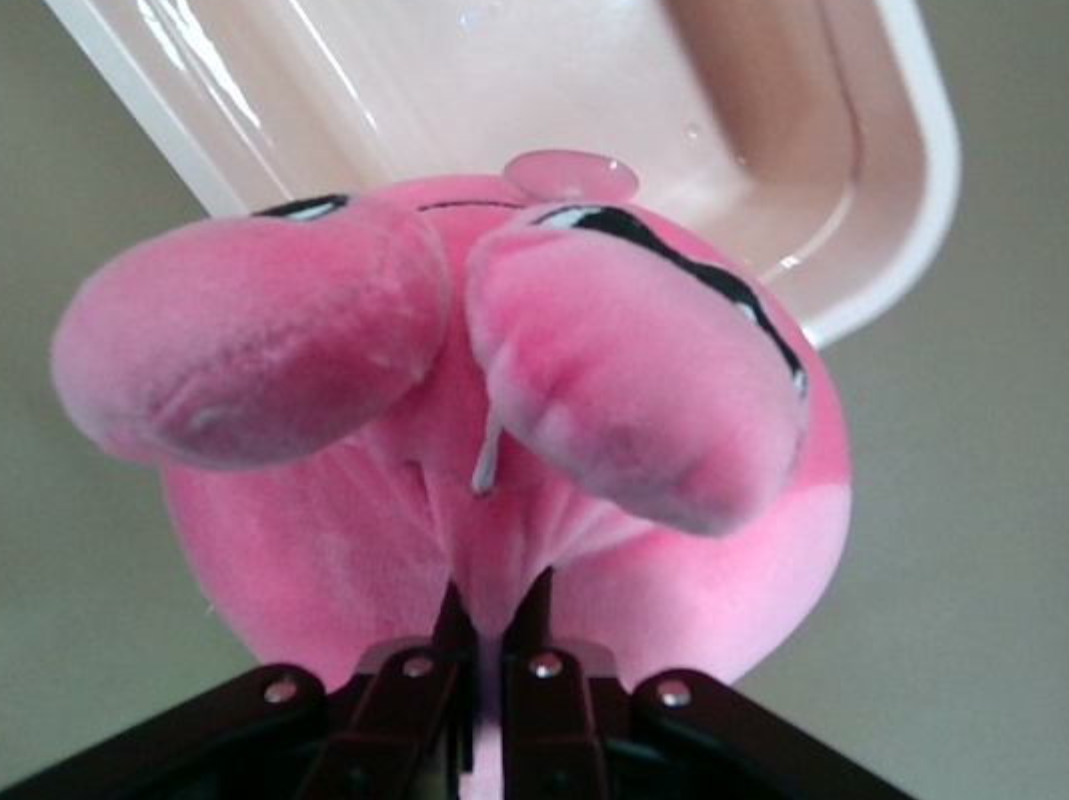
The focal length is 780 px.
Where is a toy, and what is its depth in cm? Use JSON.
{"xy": [399, 391], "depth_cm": 14.2}
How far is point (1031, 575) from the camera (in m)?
0.553
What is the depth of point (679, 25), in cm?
38.1
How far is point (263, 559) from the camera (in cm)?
15.9
